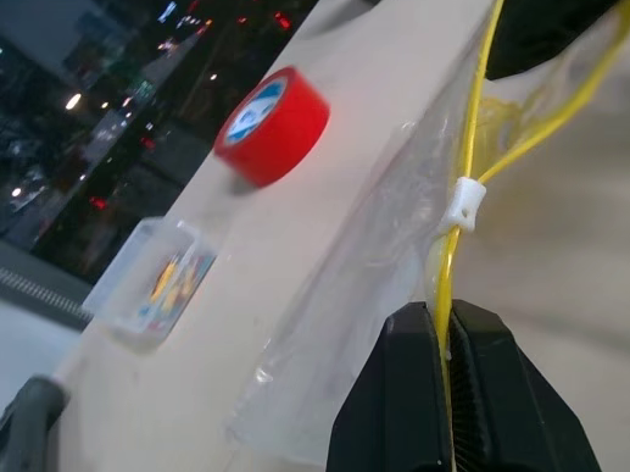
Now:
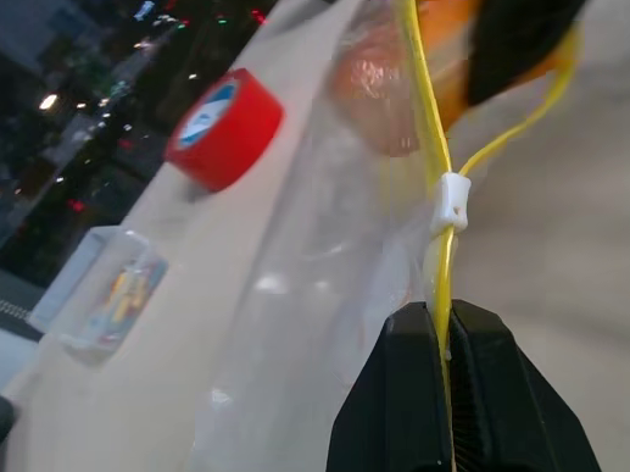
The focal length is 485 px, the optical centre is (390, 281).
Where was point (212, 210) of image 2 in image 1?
[258, 204]
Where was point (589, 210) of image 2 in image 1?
out of view
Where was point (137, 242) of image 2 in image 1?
[186, 233]
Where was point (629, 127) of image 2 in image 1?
out of view
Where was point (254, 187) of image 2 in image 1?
[301, 182]
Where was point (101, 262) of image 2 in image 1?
[147, 253]
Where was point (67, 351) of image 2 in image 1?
[114, 339]
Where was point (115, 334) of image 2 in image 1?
[164, 322]
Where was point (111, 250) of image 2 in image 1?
[159, 241]
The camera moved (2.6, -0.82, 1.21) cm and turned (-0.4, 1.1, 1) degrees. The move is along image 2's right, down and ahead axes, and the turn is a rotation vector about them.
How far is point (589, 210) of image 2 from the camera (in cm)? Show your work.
In image 1: out of view, so can't triangulate
Depth by eye ≈ 17.0 cm
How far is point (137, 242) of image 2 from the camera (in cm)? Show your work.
In image 1: (186, 233)
Lens distortion: small
With the camera's turn undone = (186, 233) rotated by (0.4, -1.1, -1) degrees = (174, 233)
Parallax in x = 174 − 137 = 37 px
Pixels from centre = 174 − 390 = -216 px
Depth = (focal length × move right − pixels from centre × move ahead) ÷ parallax = (485 × 2.6 − (-216) × 1.21) ÷ 37 = (1261 − (-261.36)) ÷ 37 = 1522.36 ÷ 37 = 41.1 cm
